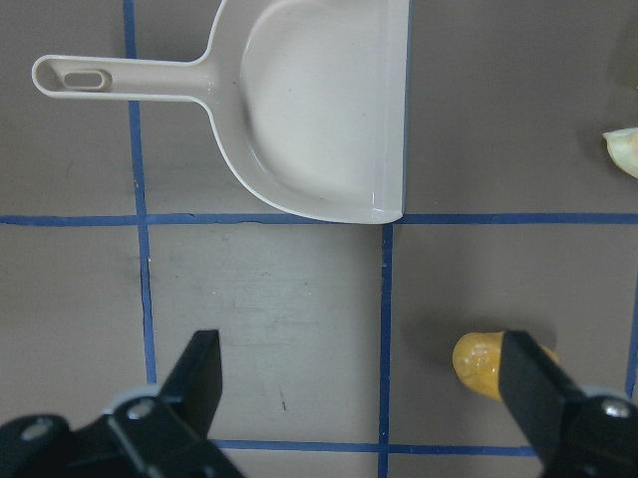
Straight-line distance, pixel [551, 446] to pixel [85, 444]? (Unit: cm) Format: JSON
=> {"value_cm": 10.7}
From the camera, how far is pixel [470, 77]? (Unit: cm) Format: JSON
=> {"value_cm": 42.9}
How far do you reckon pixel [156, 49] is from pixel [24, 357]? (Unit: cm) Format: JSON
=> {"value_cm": 33.2}
